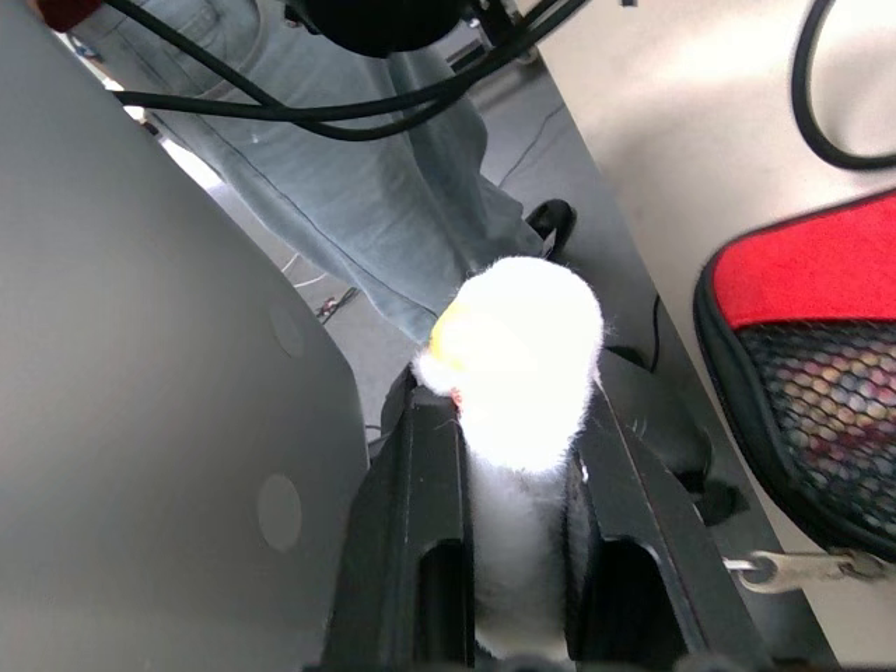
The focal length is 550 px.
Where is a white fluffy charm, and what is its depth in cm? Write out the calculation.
Location: (511, 350)
Endpoints: (477, 639), (518, 258)
Size in pixels = √((518 - 477)² + (639 - 258)²) = 383 px
Physical size ≈ 5.3 cm
Distance = focal length · physical size / size in pixels = 550 · 5.3 / 383 = 7.6 cm
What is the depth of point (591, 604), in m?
0.064
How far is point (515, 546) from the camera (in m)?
0.071
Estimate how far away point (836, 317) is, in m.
0.171
